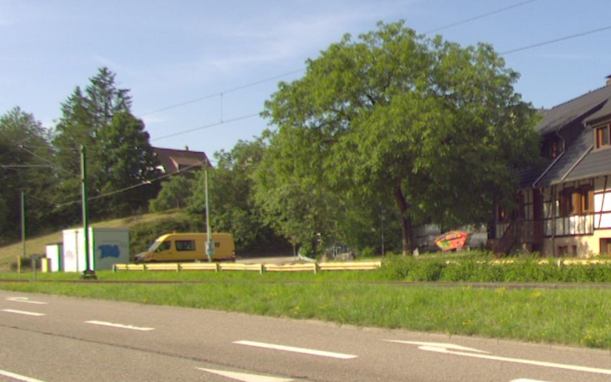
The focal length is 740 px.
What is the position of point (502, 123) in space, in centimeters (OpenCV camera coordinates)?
(942, -321, 3460)

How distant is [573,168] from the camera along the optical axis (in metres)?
32.4

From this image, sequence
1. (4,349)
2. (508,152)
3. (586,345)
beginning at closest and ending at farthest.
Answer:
(586,345), (4,349), (508,152)

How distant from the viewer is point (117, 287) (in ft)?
74.5

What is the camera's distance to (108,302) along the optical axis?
19.4 m

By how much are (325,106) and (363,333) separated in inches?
994

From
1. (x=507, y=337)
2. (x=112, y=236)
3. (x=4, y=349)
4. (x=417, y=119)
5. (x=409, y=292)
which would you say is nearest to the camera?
(x=507, y=337)

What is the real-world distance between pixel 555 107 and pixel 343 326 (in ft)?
115

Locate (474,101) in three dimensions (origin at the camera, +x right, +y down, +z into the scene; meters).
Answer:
(8.18, -4.24, 35.09)

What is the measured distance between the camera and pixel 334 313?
14269 millimetres

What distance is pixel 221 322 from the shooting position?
13484mm

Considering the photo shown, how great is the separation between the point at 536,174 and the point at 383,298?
24498mm

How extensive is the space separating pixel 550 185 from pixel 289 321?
25.8 m

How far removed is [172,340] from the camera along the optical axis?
11120 millimetres

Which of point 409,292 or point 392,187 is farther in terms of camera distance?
point 392,187

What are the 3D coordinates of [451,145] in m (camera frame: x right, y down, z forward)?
(6.69, -2.04, 33.42)

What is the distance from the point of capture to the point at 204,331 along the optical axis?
12.3 meters

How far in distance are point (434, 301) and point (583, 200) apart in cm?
2265

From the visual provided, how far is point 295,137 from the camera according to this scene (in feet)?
124

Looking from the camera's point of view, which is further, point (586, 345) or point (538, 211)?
point (538, 211)

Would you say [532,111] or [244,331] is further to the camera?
[532,111]

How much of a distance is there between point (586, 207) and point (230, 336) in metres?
25.3

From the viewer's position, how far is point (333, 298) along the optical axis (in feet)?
48.8
